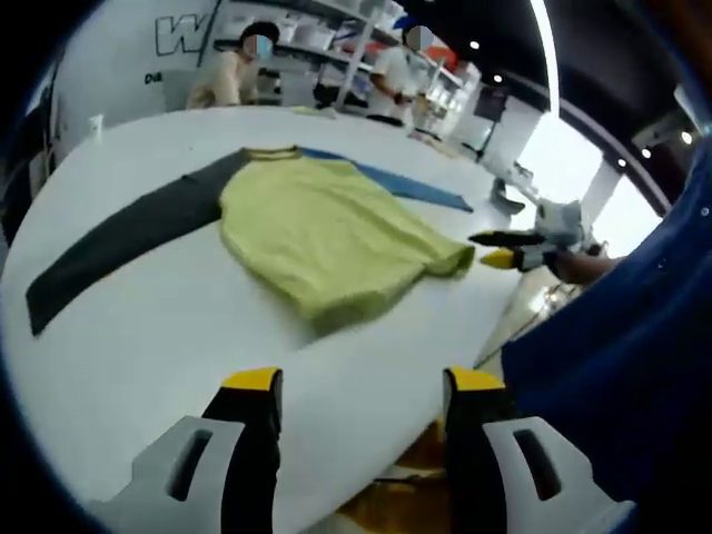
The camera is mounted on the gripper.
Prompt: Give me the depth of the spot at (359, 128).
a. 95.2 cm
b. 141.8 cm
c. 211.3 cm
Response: a. 95.2 cm

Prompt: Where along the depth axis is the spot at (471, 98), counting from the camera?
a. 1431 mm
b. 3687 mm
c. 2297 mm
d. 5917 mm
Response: b. 3687 mm

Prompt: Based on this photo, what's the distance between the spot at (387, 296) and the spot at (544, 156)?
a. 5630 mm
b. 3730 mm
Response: a. 5630 mm

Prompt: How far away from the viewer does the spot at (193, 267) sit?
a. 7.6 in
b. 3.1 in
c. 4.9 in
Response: a. 7.6 in

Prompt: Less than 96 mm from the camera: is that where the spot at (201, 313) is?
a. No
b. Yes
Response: a. No

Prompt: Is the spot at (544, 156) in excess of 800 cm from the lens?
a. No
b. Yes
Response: a. No

